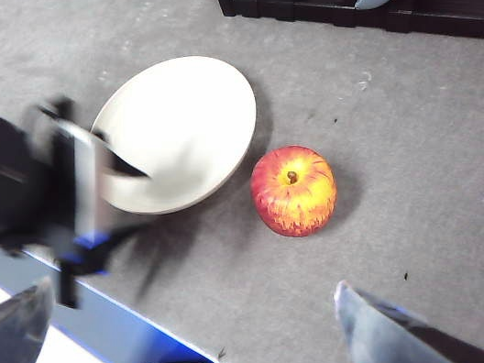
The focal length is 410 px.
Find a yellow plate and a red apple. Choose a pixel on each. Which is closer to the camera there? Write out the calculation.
Yellow plate: pixel (182, 115), depth ≈ 48.4 cm
Red apple: pixel (293, 189), depth ≈ 32.3 cm
Depths: 32.3 < 48.4
Answer: red apple
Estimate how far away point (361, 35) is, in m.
0.44
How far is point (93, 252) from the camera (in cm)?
27.9
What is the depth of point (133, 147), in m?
0.49
